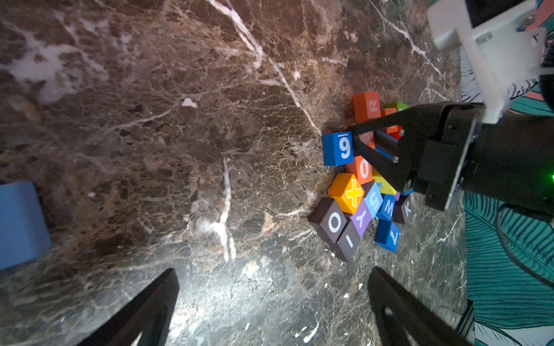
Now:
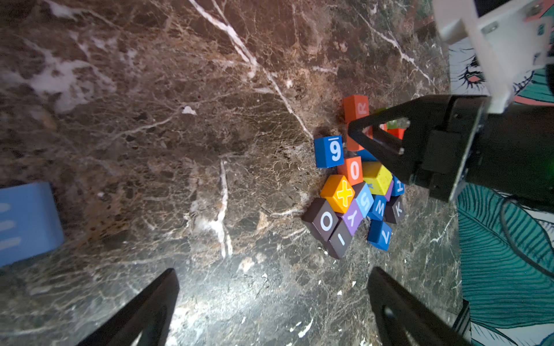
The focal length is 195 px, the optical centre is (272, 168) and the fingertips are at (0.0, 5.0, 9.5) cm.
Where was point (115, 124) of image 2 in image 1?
[107, 117]
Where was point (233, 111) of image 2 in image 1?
[237, 104]
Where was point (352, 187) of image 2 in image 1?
[362, 186]
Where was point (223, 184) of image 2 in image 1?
[226, 183]
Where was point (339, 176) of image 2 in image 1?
[347, 174]
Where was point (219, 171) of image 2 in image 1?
[222, 169]
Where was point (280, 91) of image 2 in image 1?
[287, 83]
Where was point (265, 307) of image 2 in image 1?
[269, 312]
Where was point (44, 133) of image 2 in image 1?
[26, 126]
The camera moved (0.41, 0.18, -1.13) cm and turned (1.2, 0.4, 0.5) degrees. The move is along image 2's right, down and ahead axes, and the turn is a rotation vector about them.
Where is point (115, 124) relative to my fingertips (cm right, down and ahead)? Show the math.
In image 1: (107, 117)
Lens distortion: small
Corrected for the turn = (107, 117) rotated by (-1.2, -0.4, -0.5) degrees = (105, 122)
Disparity in x = 105 - 115 = -10 px
Pixels from centre = 105 - 272 = -167 px
Depth = (focal length × move right - pixels from centre × move ahead) / disparity = (195 × 0.41 - (-167) × (-1.13)) / (-10) = (79.95 - 188.71) / (-10) = -108.76 / (-10) = 10.9 cm
Right of the camera ≈ -8.8 cm
Down from the camera ≈ -2.3 cm
Offset = (right, down, depth) - fingertips = (-8.8, -2.3, 10.9) - (0.0, 5.0, 9.5) = (-8.8, -7.3, 1.4) cm
Between the fingers? no
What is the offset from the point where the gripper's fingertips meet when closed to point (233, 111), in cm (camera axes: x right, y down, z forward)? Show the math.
In image 1: (237, 104)
Lens distortion: small
Corrected for the turn = (237, 104) rotated by (-1.2, -0.4, -0.5) degrees = (235, 109)
Disparity in x = 235 - 233 = 2 px, too small to triangulate
Depth by eye ≈ 15.8 cm
Right of the camera ≈ -3.1 cm
Down from the camera ≈ -4.3 cm
Offset = (right, down, depth) - fingertips = (-3.1, -4.3, 15.8) - (0.0, 5.0, 9.5) = (-3.1, -9.3, 6.3) cm
Between the fingers? no
